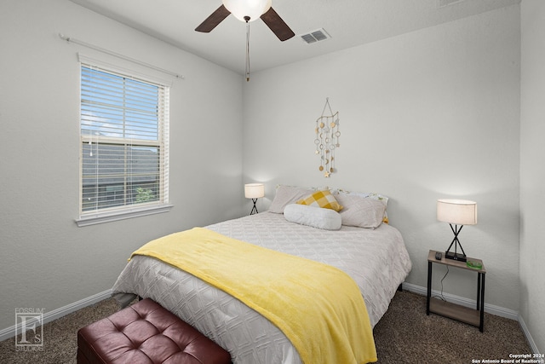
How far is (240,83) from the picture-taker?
3.98 metres

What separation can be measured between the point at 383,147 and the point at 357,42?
4.08ft

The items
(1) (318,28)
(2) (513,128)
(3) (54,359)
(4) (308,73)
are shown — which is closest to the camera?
(3) (54,359)

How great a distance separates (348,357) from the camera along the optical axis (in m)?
1.14

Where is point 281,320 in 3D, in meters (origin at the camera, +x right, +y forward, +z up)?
(0.04, 1.09, -0.60)

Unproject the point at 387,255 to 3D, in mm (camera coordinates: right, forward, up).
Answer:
(936, 2033, -594)

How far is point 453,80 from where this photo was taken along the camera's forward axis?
94.9 inches

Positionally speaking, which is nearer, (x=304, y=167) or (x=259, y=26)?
(x=259, y=26)

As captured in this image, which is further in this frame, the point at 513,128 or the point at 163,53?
the point at 163,53

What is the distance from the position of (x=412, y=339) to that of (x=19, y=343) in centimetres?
296

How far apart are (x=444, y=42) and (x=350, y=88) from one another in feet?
3.15

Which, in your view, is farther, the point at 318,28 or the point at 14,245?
the point at 318,28

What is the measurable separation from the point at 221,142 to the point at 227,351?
9.44 ft

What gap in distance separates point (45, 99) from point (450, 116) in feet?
11.9

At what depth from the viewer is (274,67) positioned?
3648 millimetres

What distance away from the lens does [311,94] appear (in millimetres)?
3311

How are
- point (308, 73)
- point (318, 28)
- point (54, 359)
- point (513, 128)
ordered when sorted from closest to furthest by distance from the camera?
point (54, 359), point (513, 128), point (318, 28), point (308, 73)

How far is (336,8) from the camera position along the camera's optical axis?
2254mm

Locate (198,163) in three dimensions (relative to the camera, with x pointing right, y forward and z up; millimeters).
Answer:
(-983, 3346, 250)

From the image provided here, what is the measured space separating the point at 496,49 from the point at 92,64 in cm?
366

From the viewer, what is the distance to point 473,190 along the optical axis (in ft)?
7.67

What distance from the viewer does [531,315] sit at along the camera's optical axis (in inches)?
73.1

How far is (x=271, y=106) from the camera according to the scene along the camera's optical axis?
371 centimetres
